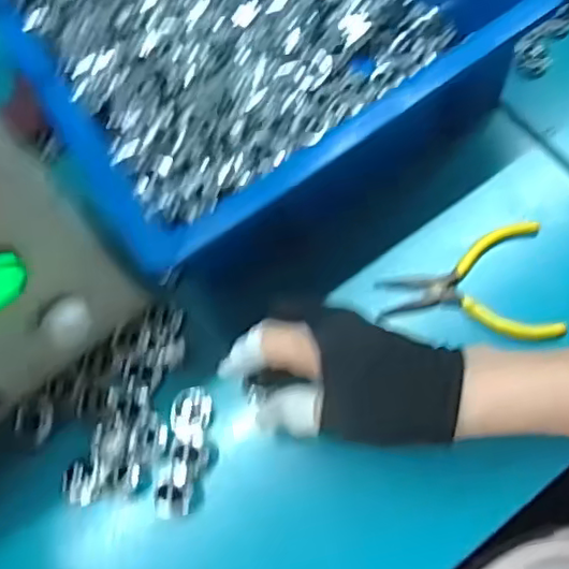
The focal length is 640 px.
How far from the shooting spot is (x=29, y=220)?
394 mm

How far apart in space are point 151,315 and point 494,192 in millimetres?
263

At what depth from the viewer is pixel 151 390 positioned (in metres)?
0.444

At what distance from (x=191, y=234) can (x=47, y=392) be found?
0.537ft

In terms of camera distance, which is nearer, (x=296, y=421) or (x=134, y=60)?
(x=296, y=421)

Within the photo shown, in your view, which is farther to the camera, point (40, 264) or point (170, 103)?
point (170, 103)

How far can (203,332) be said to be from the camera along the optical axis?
46.0cm

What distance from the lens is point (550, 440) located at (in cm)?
39.3

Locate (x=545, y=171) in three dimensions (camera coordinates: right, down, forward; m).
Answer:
(0.197, -0.085, 0.463)

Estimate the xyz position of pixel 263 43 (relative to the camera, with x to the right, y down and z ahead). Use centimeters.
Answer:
(-1.7, -18.9, 49.3)

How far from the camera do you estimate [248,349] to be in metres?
0.384

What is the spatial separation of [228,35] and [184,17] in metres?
0.043

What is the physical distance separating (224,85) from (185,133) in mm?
51

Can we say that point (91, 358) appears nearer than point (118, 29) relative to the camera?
Yes

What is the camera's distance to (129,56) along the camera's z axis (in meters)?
0.495

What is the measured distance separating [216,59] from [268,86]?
2.03 inches

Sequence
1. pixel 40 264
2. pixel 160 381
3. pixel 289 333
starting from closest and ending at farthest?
1. pixel 289 333
2. pixel 40 264
3. pixel 160 381

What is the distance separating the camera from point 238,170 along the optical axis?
450 mm

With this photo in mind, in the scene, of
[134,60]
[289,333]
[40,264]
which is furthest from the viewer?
[134,60]

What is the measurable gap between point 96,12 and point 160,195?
0.178 m

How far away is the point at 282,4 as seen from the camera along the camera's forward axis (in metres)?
0.512

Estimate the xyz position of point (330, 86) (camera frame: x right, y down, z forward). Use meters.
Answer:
(0.035, -0.152, 0.481)

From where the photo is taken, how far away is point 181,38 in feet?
1.646
